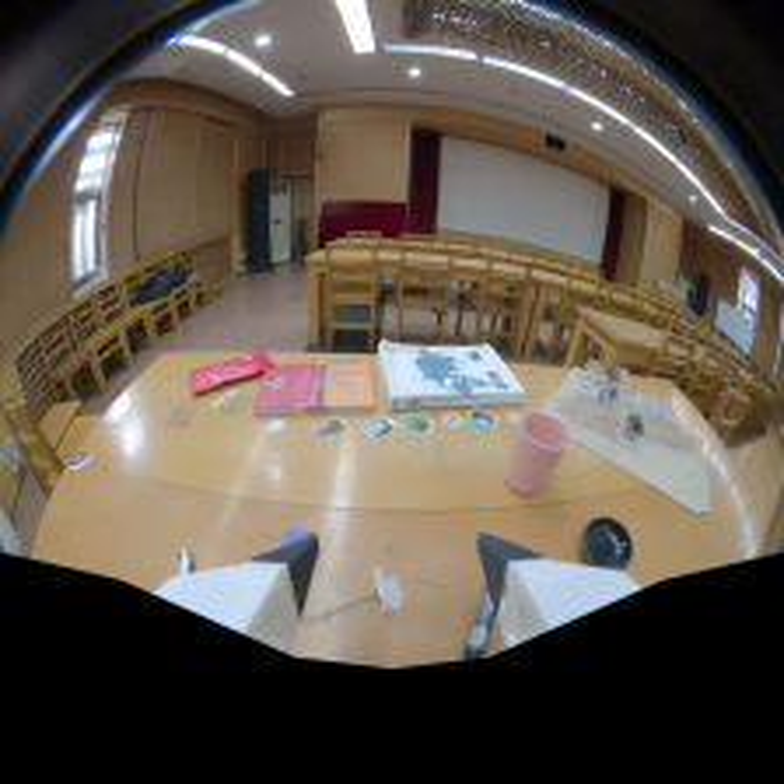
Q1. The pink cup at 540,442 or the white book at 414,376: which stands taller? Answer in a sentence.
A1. The one that's taller is the pink cup.

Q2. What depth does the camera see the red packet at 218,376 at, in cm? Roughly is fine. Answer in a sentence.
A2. The distance from the camera to the red packet at 218,376 is 62 centimetres.

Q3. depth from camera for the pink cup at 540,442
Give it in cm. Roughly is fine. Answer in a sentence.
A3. Along the camera's viewing axis, the pink cup at 540,442 is 42 centimetres out.

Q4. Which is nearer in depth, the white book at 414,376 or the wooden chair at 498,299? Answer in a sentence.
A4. Looking at the white book at 414,376 and the wooden chair at 498,299, the camera sits closer to the white book.

